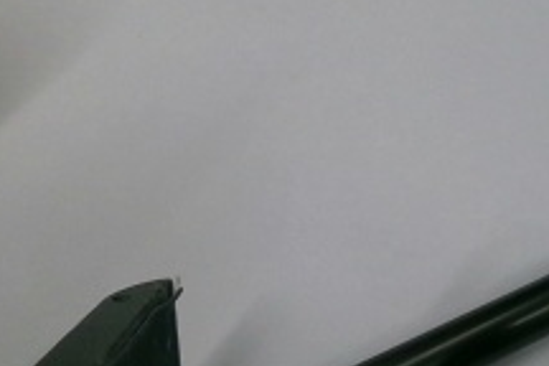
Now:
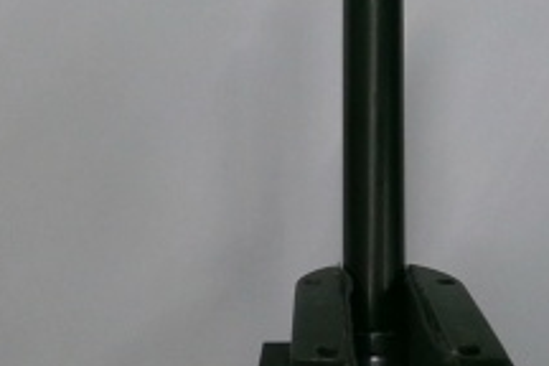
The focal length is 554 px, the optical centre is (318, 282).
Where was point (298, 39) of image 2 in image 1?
[473, 190]
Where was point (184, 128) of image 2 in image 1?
[345, 268]
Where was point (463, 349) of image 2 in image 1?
on the gripper
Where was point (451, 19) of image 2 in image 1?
out of view
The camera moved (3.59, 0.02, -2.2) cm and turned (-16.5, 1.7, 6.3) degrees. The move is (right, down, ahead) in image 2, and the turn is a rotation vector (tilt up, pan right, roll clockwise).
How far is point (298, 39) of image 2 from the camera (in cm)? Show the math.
In image 1: (473, 190)
Lens distortion: small
Without the rotation = (473, 190) rotated by (16.5, -1.7, -6.3) degrees = (449, -4)
Disparity in x = 449 - 298 = 151 px
Pixels from centre = 449 - 318 = 131 px
Depth = (focal length * move right - pixels from centre * move ahead) / disparity = (554 * 3.59 - 131 * (-2.2)) / 151 = (1988.86 - (-288.2)) / 151 = 2277.06 / 151 = 15.1 cm
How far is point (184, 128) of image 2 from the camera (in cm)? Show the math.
In image 1: (345, 268)
Lens distortion: small
Without the rotation = (345, 268) rotated by (16.5, -1.7, -6.3) degrees = (319, 101)
Disparity in x = 319 - 184 = 135 px
Pixels from centre = 319 - 318 = 1 px
Depth = (focal length * move right - pixels from centre * move ahead) / disparity = (554 * 3.59 - 1 * (-2.2)) / 135 = (1988.86 - (-2.2)) / 135 = 1991.06 / 135 = 14.7 cm
